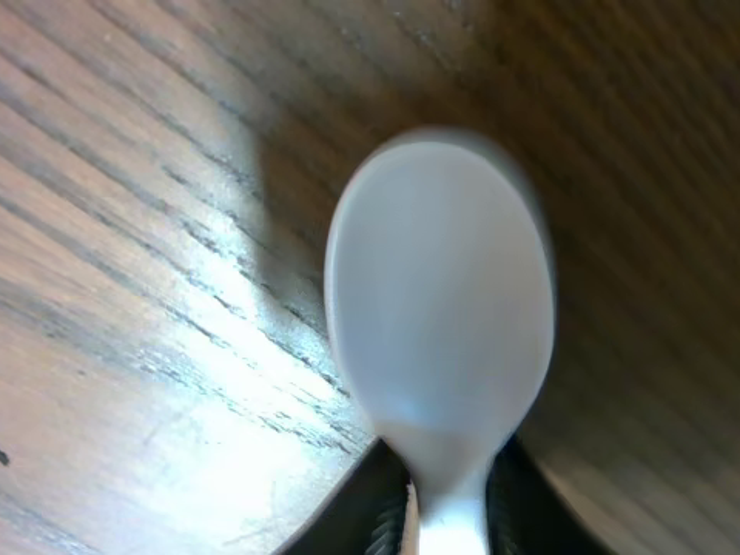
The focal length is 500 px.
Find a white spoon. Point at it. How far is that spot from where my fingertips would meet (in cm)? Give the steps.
Where the fingertips would meet: at (435, 455), depth ≈ 9.5 cm
White spoon: at (441, 299), depth ≈ 7.7 cm
Ahead = object depth - fingertip depth = 7.7 - 9.5 = -1.8 cm
Right of the fingertips ≈ 0.1 cm
Down from the fingertips ≈ -3.0 cm
Distance = sqrt(ahead^2 + right^2 + down^2) = sqrt((-1.8)^2 + 0.1^2 + (-3.0)^2) = 3.5 cm
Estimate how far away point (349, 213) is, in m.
0.073
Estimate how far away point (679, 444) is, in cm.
9.5
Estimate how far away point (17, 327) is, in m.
0.081
